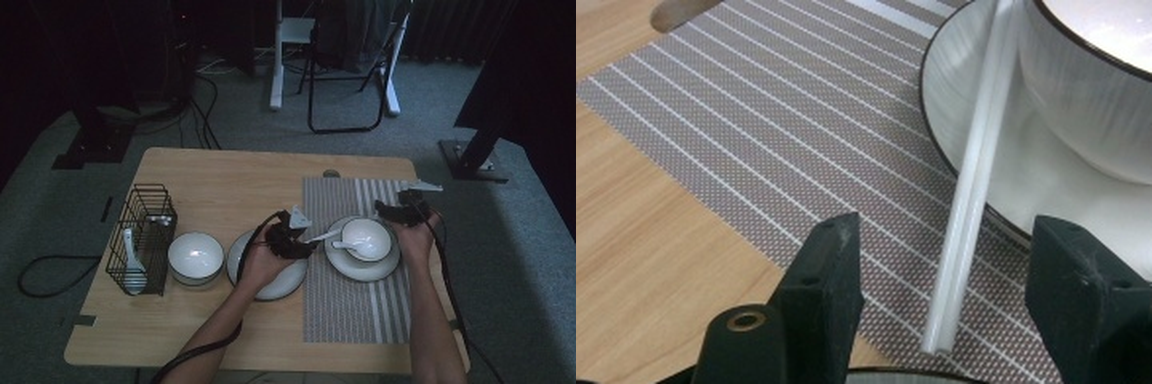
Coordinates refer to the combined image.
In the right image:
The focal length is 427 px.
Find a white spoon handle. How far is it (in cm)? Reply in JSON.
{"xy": [972, 196], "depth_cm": 13.5}
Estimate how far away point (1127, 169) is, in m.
0.14
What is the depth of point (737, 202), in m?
0.18
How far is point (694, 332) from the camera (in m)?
0.15
